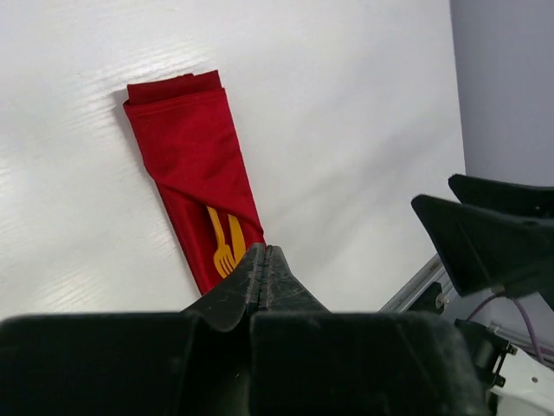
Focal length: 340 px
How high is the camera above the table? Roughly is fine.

~30 centimetres

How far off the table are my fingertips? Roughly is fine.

~18 centimetres

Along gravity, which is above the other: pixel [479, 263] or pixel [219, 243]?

pixel [479, 263]

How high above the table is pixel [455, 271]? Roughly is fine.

~19 centimetres

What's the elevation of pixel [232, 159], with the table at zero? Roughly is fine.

~2 centimetres

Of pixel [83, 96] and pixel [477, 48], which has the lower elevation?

pixel [83, 96]

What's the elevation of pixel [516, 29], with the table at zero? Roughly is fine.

~8 centimetres

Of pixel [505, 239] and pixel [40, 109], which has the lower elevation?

pixel [40, 109]

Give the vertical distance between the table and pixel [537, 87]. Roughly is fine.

~10 centimetres

